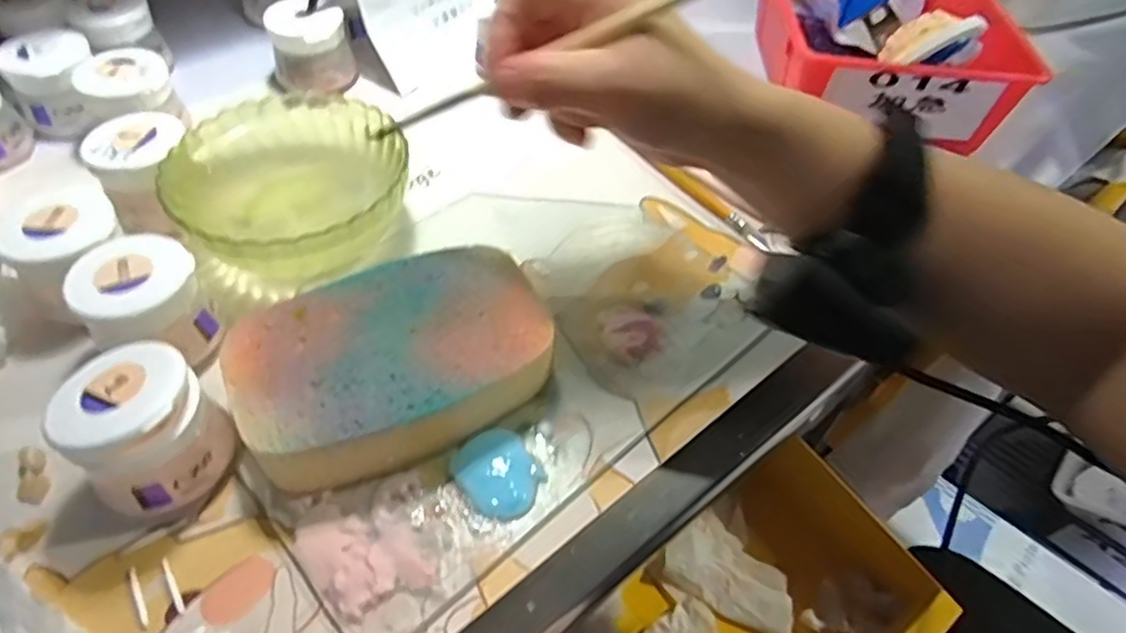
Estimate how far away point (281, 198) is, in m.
0.34
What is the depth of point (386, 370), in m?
0.29
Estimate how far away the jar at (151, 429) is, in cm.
27.0
